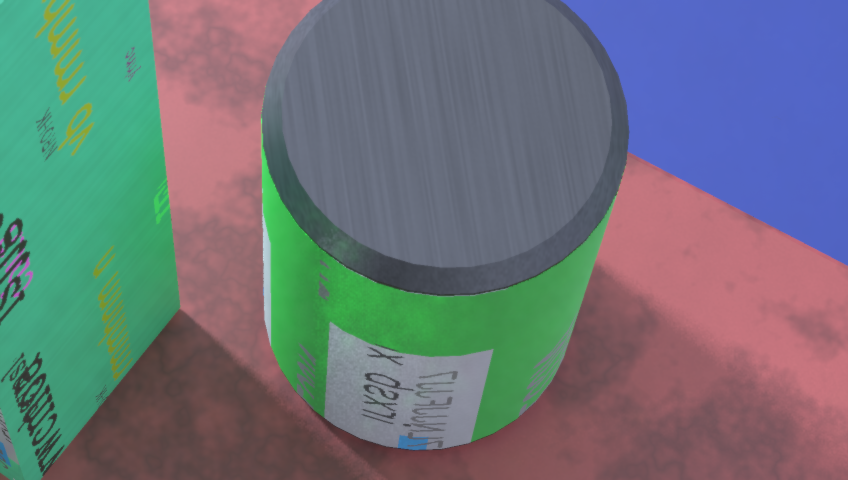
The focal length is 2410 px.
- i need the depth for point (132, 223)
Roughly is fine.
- approx. 51 cm
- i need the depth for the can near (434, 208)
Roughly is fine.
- approx. 47 cm
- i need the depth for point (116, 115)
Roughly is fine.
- approx. 46 cm
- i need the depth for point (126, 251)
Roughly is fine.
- approx. 51 cm
